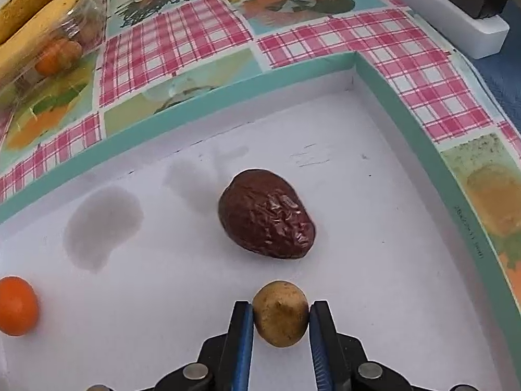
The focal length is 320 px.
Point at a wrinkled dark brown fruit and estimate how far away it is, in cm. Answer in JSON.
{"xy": [265, 221], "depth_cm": 13.2}
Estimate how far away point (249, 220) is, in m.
0.133
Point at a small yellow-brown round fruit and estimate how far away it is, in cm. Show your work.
Pixel: (280, 313)
Endpoints: (276, 280), (288, 346)
Span in pixels = sqrt((288 - 276)^2 + (346 - 280)^2) = 67 px
Real span ≈ 2.6 cm
Distance = focal length * real span / span in pixels = 320 * 2.6 / 67 = 12.4 cm
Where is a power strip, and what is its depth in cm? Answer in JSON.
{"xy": [445, 9], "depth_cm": 18.4}
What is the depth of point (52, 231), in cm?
17.3
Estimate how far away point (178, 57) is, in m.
0.205
